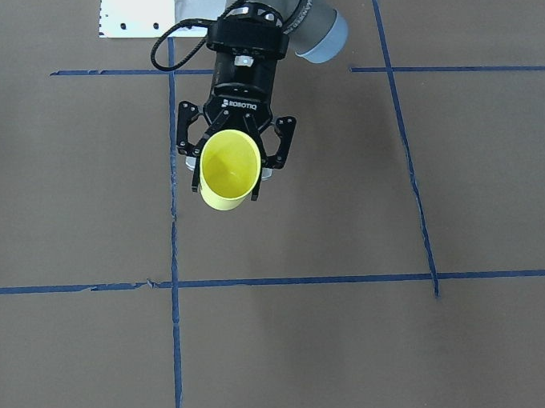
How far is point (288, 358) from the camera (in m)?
0.795
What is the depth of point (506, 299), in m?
0.848
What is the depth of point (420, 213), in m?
0.903
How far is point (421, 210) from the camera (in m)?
0.907
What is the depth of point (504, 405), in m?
0.782
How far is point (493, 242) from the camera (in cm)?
88.7
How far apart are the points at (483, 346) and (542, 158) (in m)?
0.373
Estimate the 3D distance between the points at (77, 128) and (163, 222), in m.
0.228
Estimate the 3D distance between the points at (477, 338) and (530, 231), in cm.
21.5
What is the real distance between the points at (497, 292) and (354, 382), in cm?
27.2
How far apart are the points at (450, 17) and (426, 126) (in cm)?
26.9
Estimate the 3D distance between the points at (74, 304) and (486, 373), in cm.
60.7
